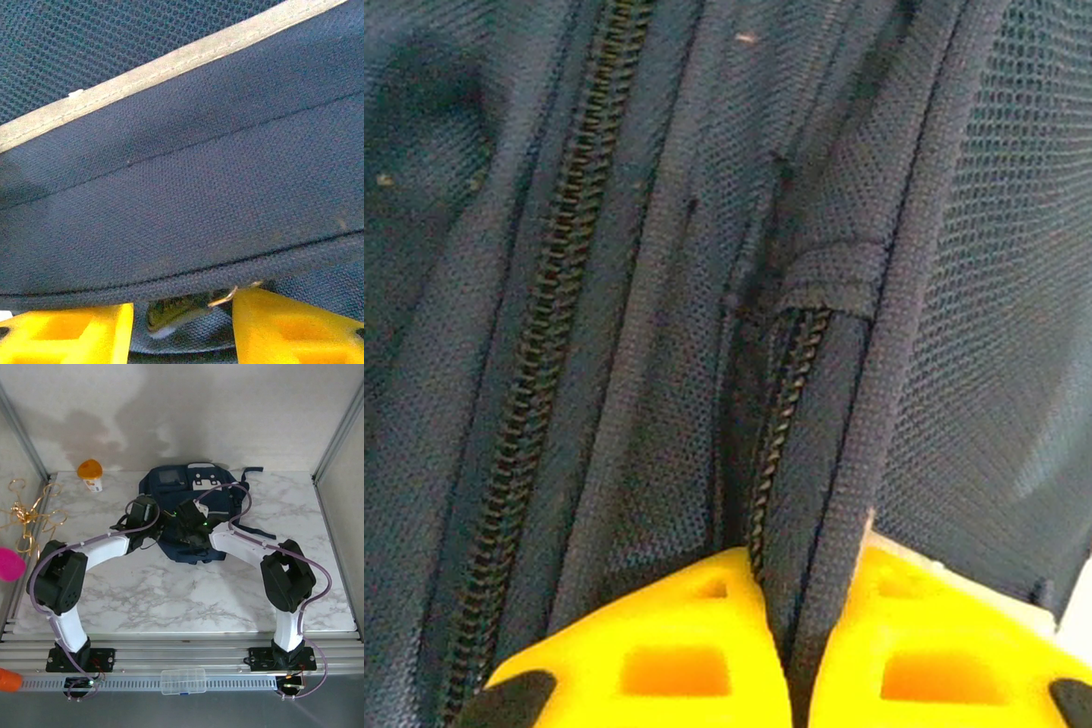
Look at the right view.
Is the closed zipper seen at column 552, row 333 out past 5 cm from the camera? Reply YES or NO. YES
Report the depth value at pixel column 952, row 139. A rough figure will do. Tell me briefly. Roughly 7 cm from the viewpoint.
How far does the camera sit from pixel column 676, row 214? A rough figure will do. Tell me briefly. Pixel column 676, row 214 sits about 9 cm away.
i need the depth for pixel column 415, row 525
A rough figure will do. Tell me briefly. 10 cm or so.
